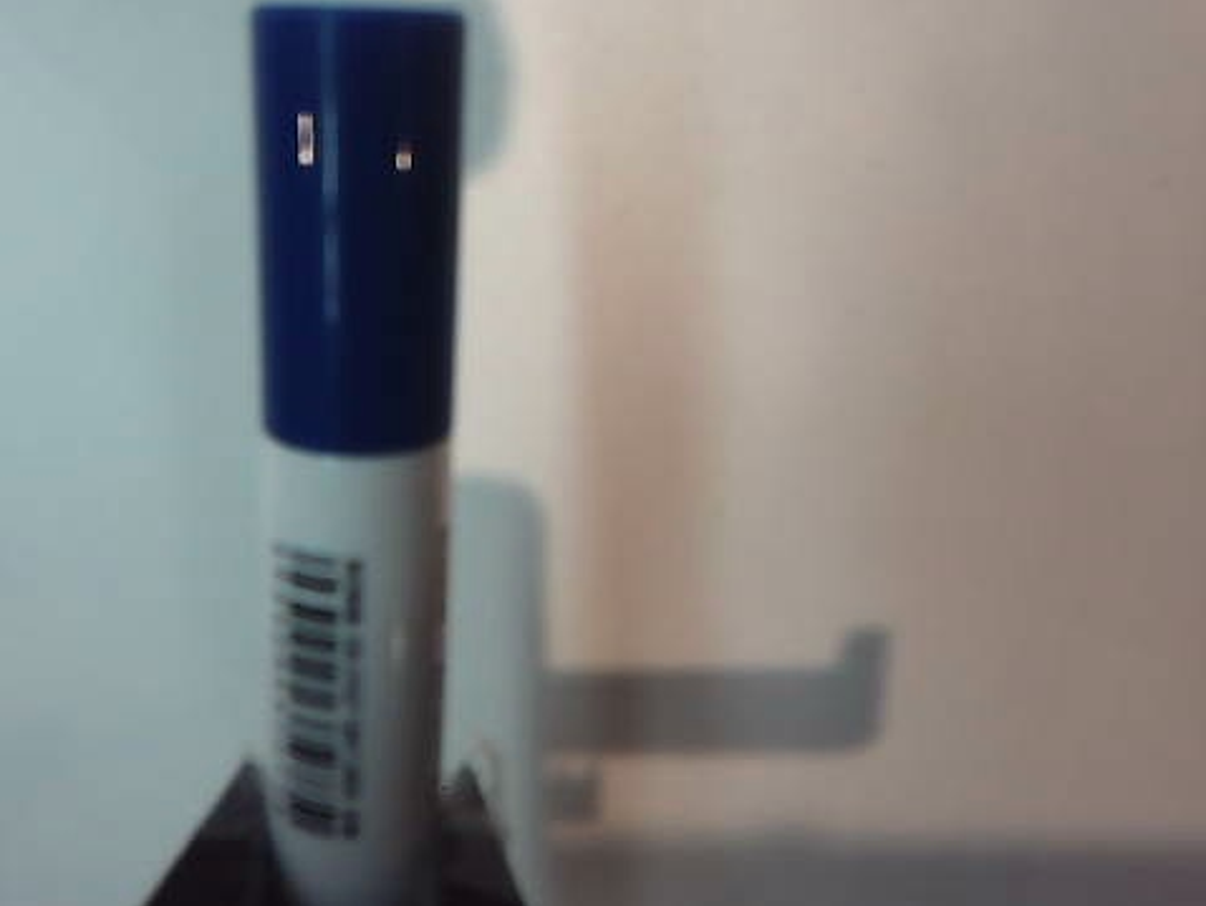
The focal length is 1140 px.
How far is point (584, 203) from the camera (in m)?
0.144
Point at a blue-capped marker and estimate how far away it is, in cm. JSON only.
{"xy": [354, 79], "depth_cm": 7.2}
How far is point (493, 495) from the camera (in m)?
0.156
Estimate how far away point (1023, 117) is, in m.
0.143
